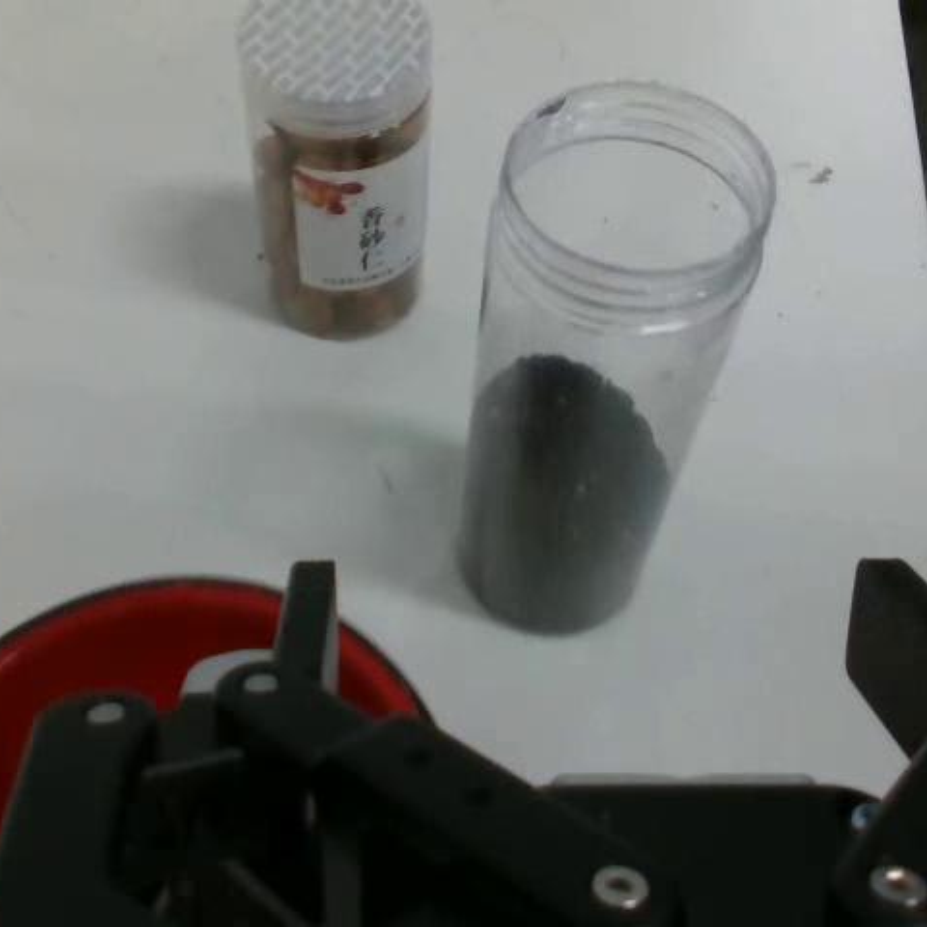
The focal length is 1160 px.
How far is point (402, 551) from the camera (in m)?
0.408
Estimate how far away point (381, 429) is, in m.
0.436
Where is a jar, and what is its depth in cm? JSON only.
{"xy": [632, 207], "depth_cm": 27.1}
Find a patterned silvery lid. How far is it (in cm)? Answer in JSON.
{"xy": [333, 68], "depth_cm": 37.0}
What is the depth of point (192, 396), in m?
0.443
